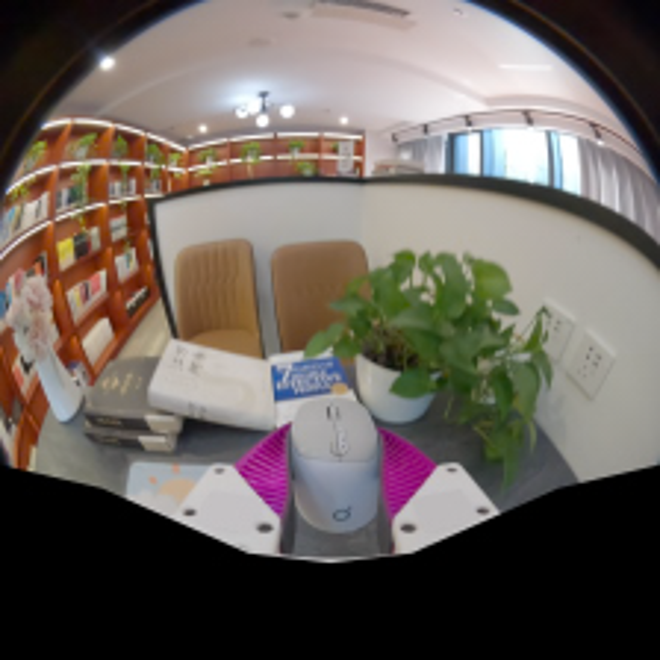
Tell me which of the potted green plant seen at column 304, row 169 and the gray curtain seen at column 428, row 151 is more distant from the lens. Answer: the potted green plant
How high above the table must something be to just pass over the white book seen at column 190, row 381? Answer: 106 millimetres
